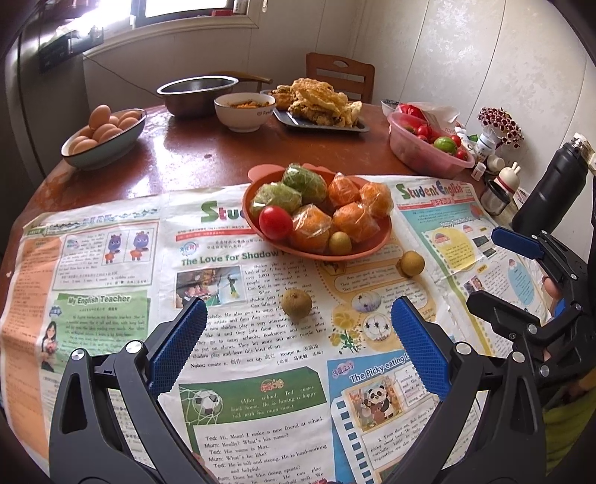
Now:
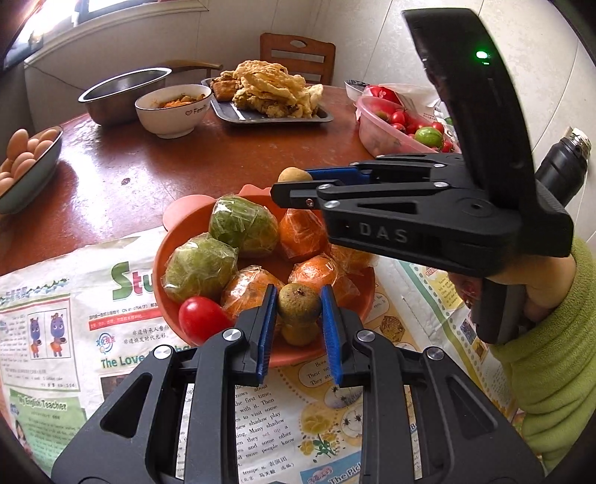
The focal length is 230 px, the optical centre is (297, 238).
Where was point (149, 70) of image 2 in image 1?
[218, 78]
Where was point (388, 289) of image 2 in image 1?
[403, 243]
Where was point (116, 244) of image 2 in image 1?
[206, 190]
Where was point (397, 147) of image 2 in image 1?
[418, 152]
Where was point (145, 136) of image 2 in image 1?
[218, 129]
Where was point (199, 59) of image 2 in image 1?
[251, 71]
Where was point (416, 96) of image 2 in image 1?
[439, 113]
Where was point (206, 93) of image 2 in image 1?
[270, 101]
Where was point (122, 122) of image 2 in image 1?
[195, 116]
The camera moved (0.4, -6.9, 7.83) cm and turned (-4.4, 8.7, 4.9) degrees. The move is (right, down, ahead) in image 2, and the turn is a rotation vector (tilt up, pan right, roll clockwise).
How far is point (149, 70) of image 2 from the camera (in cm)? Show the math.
Match in image 1: (218, 78)
Lens distortion: too large to triangulate
Depth ≈ 30.4 cm
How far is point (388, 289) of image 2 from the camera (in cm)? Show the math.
Match in image 1: (403, 243)
Lens distortion: too large to triangulate
Depth ≈ 19.3 cm
